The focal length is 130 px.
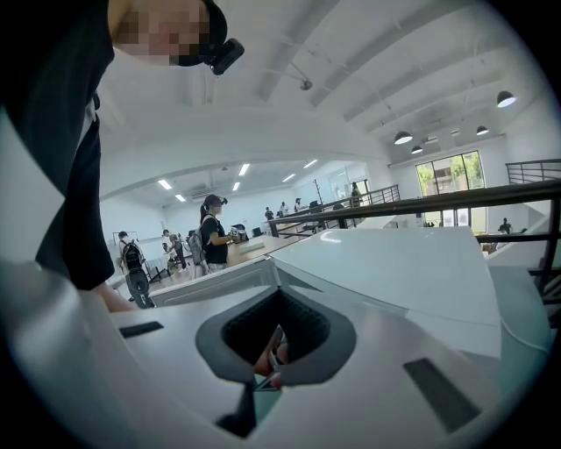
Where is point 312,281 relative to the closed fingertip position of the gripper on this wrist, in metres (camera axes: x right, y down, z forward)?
(0.063, 0.053, 0.114)

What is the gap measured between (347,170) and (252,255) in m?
4.540

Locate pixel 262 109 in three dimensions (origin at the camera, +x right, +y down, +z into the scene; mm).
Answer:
(-410, -2480, 2387)

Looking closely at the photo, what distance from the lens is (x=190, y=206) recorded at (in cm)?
434.8

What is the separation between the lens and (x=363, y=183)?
416.0 centimetres

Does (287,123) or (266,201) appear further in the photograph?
(266,201)

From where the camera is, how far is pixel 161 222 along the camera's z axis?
387.9cm

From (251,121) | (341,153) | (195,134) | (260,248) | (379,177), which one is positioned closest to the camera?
(260,248)

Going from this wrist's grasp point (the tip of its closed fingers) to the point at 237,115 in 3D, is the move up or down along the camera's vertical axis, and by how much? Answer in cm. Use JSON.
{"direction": "up", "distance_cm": 226.2}

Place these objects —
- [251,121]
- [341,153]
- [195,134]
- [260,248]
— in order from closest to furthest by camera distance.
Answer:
[260,248]
[195,134]
[251,121]
[341,153]

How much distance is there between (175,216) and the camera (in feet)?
13.519

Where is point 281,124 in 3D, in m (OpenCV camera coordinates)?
(0.016, -2.249, 2.649)

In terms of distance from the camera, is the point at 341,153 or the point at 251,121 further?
the point at 341,153

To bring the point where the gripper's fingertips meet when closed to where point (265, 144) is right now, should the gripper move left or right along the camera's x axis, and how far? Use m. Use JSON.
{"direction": "left", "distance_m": 0.321}

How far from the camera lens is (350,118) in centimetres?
331.2

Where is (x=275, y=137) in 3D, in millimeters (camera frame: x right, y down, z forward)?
(-118, -1831, 2587)

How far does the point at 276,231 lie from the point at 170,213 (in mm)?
4409

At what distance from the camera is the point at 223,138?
2150mm

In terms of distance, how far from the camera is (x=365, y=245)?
0.864 ft

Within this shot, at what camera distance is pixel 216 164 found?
213.5cm

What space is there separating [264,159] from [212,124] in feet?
4.078

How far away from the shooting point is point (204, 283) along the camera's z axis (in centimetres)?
29.5

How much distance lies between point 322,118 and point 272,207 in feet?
10.794

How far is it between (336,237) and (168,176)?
2.773 m

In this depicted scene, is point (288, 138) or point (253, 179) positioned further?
point (253, 179)

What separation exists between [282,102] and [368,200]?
12.628 ft

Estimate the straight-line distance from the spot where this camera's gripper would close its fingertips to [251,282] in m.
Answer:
0.277
